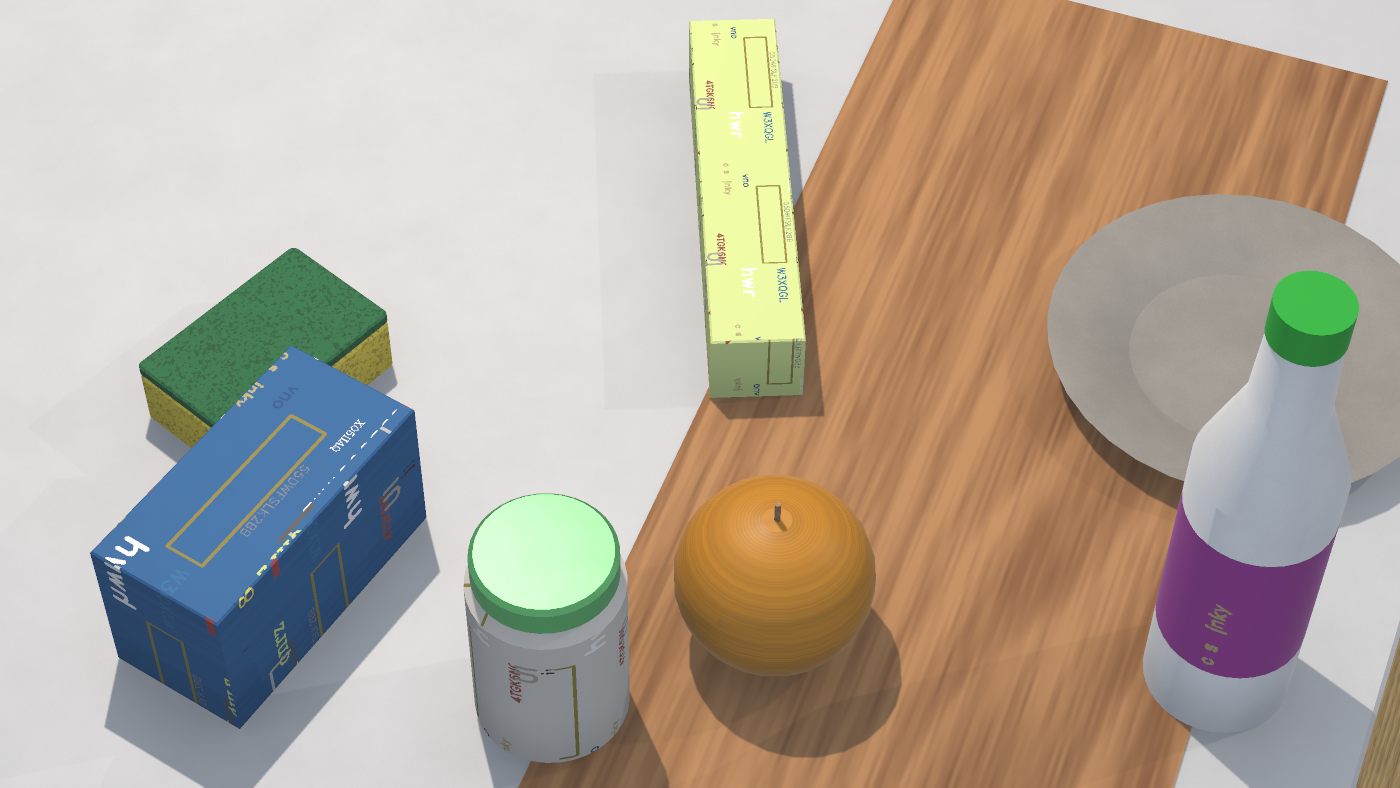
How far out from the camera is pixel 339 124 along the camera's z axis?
1.352 m

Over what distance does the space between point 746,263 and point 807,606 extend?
0.666ft

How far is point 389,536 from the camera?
117.8cm

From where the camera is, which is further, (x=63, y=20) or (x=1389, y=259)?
(x=63, y=20)

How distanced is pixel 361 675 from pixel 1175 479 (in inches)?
14.21

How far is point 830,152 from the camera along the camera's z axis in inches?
52.83

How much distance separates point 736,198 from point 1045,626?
0.809 feet

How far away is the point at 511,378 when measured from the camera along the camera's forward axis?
1253 millimetres

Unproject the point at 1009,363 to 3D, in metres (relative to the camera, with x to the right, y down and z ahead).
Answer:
(0.139, -0.014, 1.260)

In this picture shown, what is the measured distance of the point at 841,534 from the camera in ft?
3.651

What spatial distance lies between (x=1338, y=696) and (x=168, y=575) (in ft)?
1.560

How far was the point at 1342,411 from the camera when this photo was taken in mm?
1237

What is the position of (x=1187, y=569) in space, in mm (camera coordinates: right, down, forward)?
(187, 67, 1076)

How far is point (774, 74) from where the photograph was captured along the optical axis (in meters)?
1.320

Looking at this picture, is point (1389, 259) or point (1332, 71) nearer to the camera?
point (1389, 259)

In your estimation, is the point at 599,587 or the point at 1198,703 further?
the point at 1198,703

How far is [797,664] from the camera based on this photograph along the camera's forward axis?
1.117 meters
